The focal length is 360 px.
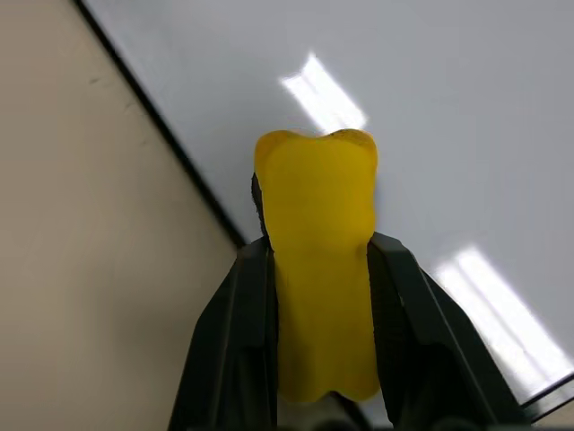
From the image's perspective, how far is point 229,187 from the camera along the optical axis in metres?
0.12

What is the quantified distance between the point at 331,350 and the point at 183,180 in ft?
0.23

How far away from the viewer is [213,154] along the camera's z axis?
0.386ft

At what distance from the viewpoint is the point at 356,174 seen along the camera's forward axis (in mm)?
94

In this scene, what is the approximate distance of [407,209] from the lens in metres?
0.11

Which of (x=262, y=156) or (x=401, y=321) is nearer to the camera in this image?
(x=401, y=321)

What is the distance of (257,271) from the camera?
3.09 inches

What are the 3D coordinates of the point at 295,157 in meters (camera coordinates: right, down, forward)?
(0.003, -0.015, 0.093)

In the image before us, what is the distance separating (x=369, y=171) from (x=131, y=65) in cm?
9.3

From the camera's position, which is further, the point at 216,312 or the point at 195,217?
the point at 195,217

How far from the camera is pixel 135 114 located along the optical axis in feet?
0.40

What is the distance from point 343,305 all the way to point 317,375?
1.8 centimetres

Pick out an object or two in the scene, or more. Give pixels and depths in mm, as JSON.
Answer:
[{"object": "eraser", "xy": [321, 269], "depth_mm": 87}]

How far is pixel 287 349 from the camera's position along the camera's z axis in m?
0.09

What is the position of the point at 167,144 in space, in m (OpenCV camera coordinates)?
(-0.039, -0.024, 0.119)

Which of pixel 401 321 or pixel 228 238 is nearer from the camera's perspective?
pixel 401 321

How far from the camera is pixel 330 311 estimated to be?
0.09 m
